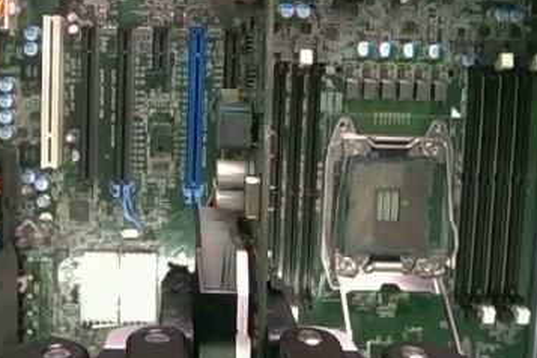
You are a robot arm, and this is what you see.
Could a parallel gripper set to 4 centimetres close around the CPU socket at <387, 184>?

no

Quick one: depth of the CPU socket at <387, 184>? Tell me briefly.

The CPU socket at <387, 184> lies at roughly 348 millimetres from the camera.

